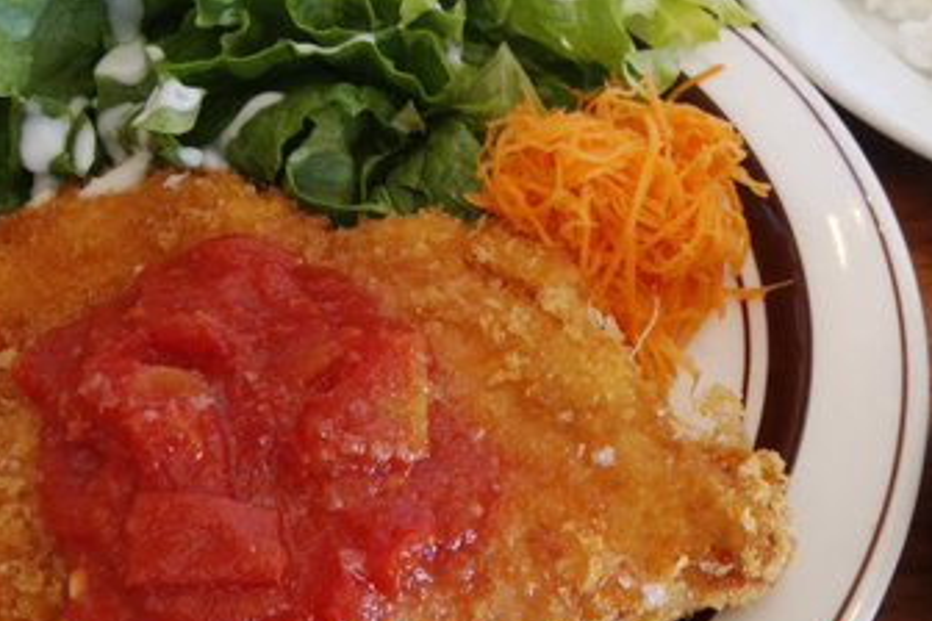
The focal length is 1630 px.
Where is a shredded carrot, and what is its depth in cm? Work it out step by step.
Position in the image: (631, 206)
Edge pixels: (525, 103), (725, 303)
Apparent size = √((725 − 525)² + (303 − 103)²) = 283 px
Physical size ≈ 5.6 cm
Depth = focal length × physical size / apparent size = 1630 × 5.6 / 283 = 32.3 cm
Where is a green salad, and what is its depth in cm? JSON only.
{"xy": [248, 1], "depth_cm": 32.7}
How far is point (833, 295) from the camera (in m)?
0.31
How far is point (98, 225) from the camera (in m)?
0.32
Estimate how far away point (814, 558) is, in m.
0.28
